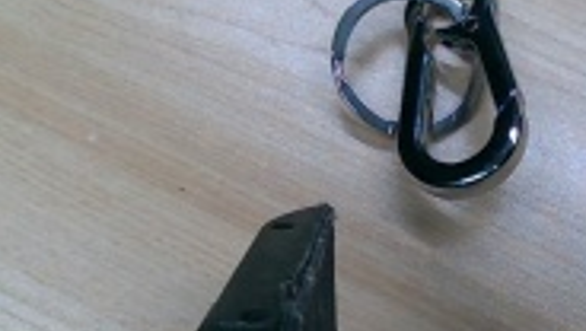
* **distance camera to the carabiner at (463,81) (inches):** 5.3
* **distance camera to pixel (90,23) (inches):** 5.9
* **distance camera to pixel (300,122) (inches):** 5.4
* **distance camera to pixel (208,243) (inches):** 5.2
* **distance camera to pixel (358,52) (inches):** 5.5
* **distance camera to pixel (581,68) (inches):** 5.2
